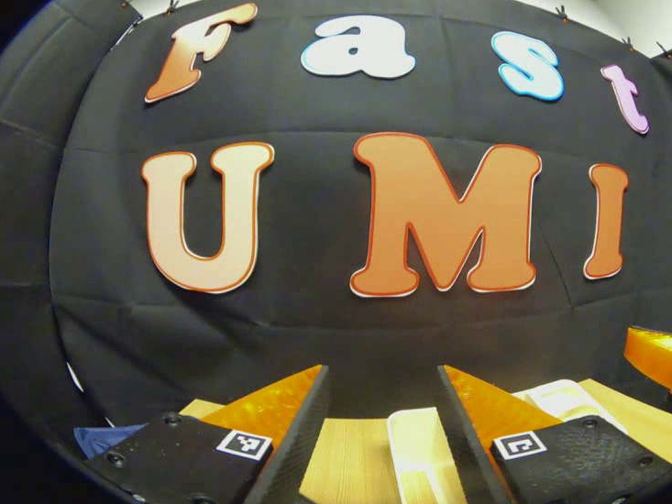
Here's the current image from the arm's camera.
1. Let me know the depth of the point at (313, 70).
About 48.0 centimeters
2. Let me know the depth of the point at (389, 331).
About 53.4 centimeters
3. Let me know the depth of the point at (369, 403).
About 59.2 centimeters
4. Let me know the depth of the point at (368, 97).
About 47.8 centimeters
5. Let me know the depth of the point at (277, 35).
About 48.2 centimeters
